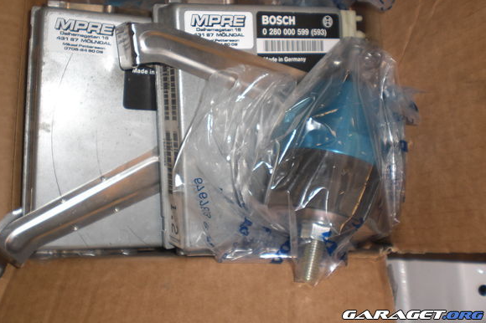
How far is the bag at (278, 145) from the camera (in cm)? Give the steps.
Edges: (331, 49), (331, 273)
Physical span ≈ 17.2 cm
Span in the image = 273 - 49 = 224 px
Focal length ≈ 560 px
Distance from the camera = focal length · physical span / span in the image = 560 · 17.2 / 224 = 43.0 cm
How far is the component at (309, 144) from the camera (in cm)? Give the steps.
Edges: (335, 45), (333, 271)
Physical span ≈ 17.4 cm
Span in the image = √((335 - 333)² + (271 - 45)²) = 226 px
Distance from the camera = focal length · physical span / span in the image = 560 · 17.4 / 226 = 43.1 cm
